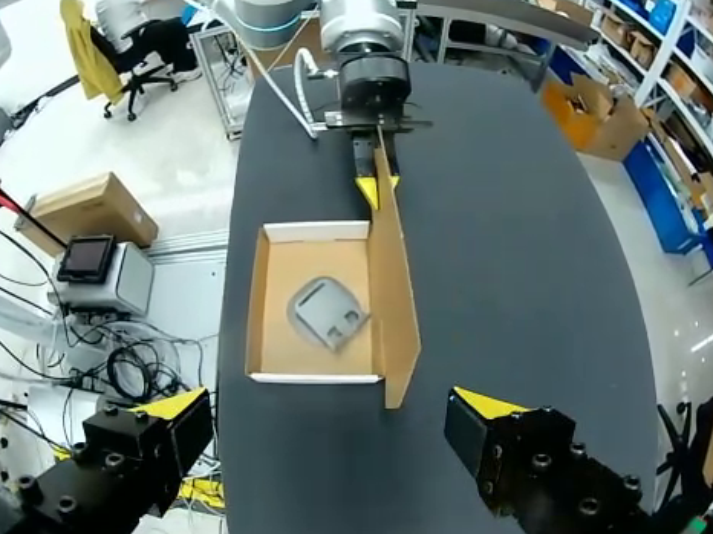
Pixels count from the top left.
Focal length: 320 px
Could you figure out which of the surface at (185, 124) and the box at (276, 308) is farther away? surface at (185, 124)
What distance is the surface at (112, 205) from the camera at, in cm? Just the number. 96.0
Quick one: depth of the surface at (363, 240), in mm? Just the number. 450
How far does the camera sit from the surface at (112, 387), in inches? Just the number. 34.7
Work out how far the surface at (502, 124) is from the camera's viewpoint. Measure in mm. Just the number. 591
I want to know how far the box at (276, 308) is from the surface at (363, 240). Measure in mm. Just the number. 151
